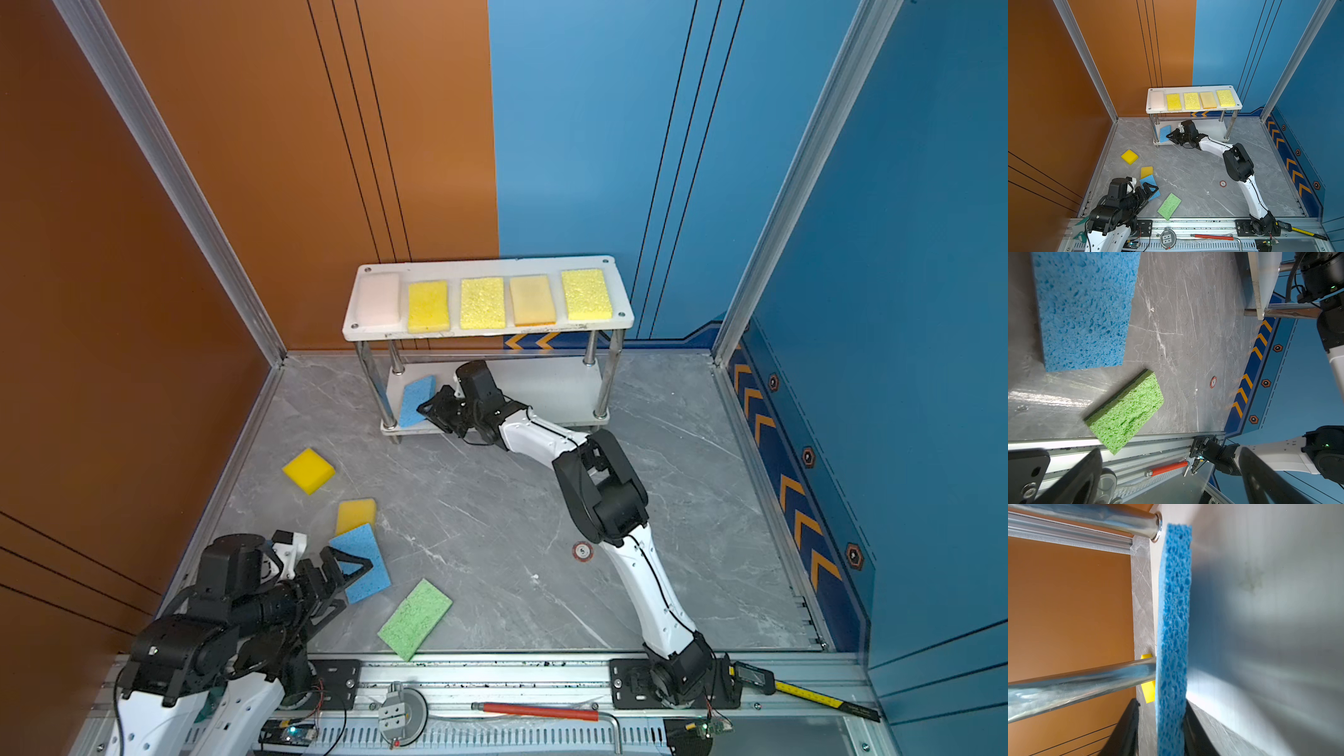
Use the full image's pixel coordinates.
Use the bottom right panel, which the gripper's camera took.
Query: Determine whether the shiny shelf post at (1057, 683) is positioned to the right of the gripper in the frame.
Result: Nope.
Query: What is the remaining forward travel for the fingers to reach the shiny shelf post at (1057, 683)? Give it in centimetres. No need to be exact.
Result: 3
